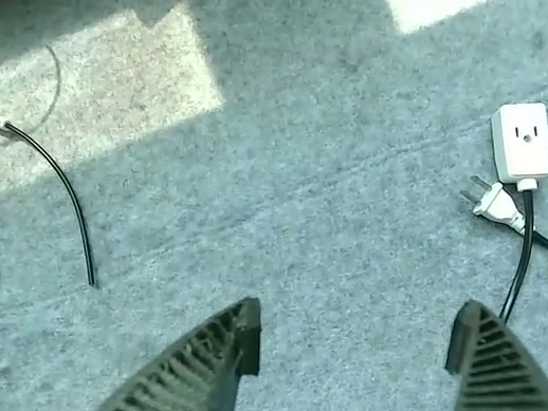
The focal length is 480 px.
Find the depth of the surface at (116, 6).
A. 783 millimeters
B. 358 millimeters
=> B
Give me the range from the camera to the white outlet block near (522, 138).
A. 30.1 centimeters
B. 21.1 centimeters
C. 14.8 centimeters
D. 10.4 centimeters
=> A
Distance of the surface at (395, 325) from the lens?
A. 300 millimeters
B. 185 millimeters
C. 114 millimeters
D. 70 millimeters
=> A
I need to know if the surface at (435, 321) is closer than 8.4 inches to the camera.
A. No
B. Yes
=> A
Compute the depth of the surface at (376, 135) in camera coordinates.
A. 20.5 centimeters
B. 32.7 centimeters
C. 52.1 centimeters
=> B
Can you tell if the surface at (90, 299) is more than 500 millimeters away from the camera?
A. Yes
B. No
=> B
